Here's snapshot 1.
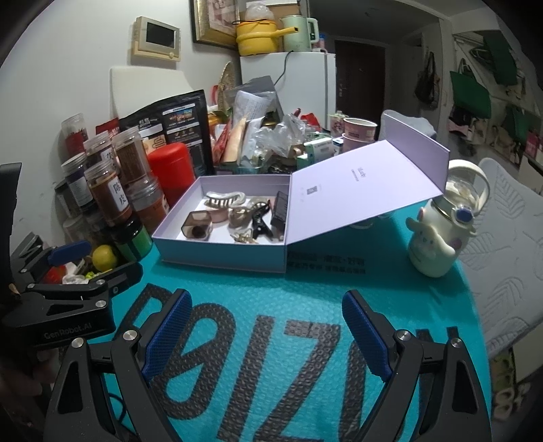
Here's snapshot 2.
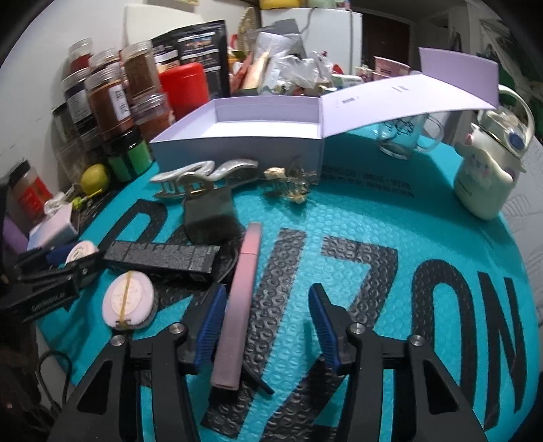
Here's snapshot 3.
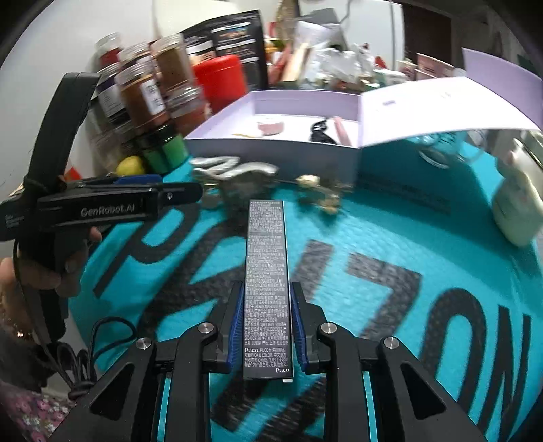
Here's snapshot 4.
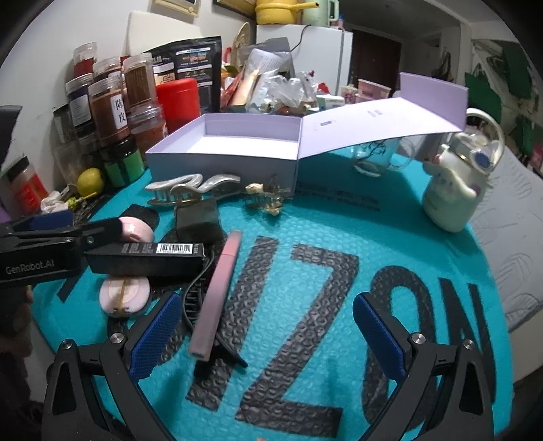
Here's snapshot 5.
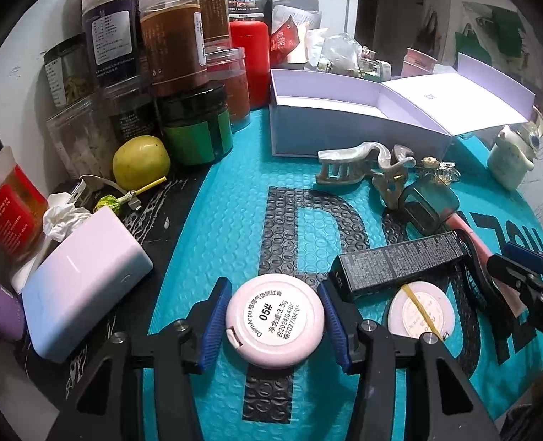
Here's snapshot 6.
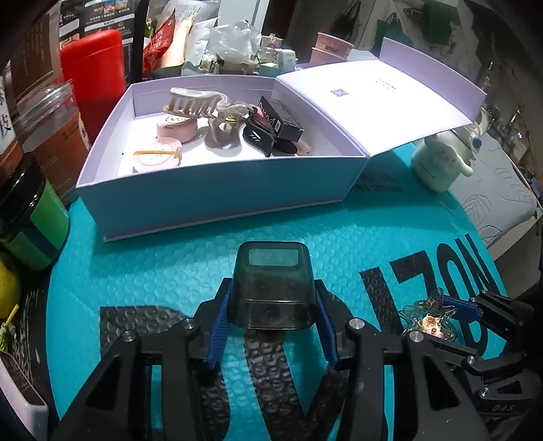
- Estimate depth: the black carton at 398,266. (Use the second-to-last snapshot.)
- 11.7 cm
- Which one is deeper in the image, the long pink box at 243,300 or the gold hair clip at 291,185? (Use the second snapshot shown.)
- The gold hair clip
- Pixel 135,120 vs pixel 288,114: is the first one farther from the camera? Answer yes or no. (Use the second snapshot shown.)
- No
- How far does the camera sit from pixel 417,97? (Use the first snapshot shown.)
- 145.5 cm
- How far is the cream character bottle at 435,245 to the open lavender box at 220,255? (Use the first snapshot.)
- 31.9 cm
